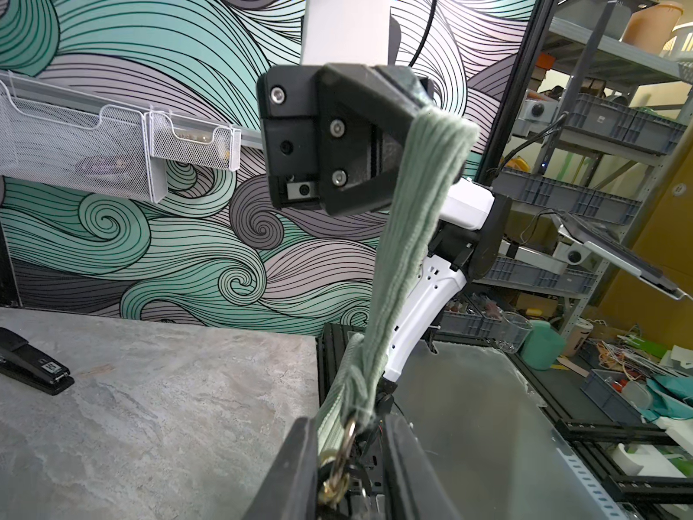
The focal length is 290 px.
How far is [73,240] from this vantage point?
25.36 inches

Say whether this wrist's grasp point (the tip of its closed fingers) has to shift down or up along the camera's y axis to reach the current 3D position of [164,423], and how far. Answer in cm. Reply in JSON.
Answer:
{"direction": "down", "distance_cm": 19.5}

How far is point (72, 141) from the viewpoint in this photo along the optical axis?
501 mm

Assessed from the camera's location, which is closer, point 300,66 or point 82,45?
point 300,66

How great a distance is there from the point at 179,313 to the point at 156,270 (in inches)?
4.62

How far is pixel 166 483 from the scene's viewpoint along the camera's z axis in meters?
0.395

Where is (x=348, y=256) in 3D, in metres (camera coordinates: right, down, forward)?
(0.005, -0.007, 0.752)

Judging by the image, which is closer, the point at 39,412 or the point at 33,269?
the point at 39,412

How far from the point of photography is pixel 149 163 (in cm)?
52.6

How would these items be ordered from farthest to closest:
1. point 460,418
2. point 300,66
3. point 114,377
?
point 460,418 > point 114,377 > point 300,66

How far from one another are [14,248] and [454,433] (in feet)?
3.256

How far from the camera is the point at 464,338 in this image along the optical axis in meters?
0.908

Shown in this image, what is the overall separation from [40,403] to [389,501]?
2.094ft

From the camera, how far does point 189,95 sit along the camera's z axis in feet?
1.884

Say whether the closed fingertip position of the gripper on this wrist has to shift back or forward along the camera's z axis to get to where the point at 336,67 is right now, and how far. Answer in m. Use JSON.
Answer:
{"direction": "forward", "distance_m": 0.038}

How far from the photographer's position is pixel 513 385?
0.739 m

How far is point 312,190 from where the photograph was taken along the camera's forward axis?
16.7 cm

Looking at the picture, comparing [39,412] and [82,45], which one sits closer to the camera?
[39,412]

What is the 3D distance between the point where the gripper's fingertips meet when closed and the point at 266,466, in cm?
44.0

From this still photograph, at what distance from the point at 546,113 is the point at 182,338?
2.960 feet

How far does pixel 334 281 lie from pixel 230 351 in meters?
0.292

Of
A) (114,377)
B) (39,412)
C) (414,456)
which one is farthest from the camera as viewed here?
(114,377)

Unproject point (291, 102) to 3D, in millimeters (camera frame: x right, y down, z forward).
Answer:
(-27, -72, 144)

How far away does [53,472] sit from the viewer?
1.246ft

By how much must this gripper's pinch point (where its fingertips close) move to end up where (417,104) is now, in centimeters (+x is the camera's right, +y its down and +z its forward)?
(2.6, -10.7, 1.7)

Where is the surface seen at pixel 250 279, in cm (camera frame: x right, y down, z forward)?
(-24.1, 4.6, 73.3)
